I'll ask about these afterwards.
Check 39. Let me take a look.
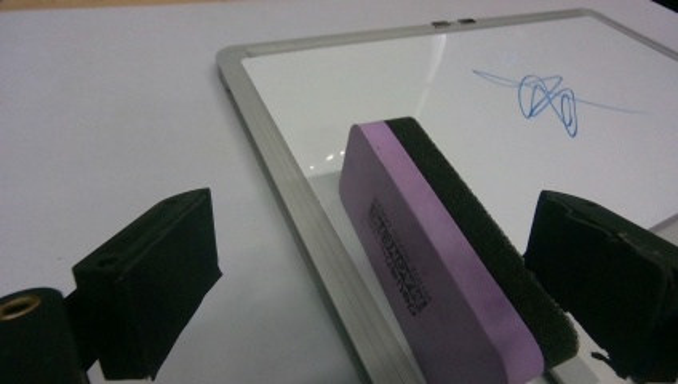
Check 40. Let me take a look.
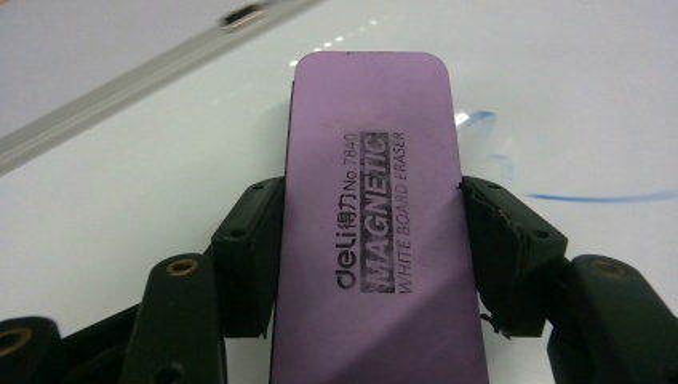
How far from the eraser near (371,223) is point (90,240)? Roughly 11.3 cm in a straight line.
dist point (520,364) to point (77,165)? Just about 18.1 cm.
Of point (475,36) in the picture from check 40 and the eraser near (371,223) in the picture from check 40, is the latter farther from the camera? No
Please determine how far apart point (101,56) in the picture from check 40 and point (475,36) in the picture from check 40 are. Approximately 18.3 cm.
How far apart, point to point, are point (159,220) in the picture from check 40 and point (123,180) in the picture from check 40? The distance is about 2.5 cm.
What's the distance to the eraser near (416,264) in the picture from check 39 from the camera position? Somewhere near 12.6 cm.
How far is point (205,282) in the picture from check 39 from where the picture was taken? Roughly 8.8 cm.
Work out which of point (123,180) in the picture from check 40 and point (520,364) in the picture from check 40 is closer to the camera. Point (520,364) in the picture from check 40 is nearer.
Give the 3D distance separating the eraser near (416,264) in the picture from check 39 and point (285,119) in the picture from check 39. approx 13.7 cm
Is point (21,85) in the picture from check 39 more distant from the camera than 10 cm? Yes
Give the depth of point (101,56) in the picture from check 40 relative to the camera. Around 17.5 cm.
